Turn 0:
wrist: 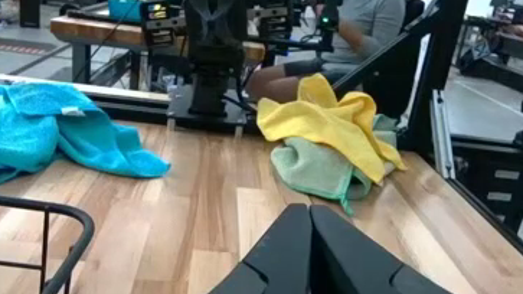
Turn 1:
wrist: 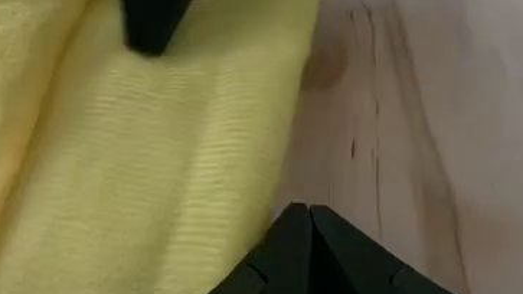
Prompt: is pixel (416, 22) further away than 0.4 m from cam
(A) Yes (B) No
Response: (B)

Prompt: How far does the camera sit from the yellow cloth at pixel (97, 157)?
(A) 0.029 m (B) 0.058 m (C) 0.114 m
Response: (C)

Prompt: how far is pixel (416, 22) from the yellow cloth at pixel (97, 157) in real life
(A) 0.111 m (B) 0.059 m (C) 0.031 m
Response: (A)

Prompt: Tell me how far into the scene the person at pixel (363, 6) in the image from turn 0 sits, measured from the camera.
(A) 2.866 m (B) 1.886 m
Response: (B)

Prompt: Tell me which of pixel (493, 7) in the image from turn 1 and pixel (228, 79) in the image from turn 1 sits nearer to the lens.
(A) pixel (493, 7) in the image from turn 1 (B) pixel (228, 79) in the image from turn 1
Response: (B)

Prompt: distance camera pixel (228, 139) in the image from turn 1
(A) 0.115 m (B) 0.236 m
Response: (A)

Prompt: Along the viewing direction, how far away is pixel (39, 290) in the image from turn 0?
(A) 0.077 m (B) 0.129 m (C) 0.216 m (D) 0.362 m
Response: (D)

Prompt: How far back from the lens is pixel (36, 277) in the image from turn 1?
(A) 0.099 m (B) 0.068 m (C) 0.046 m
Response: (A)

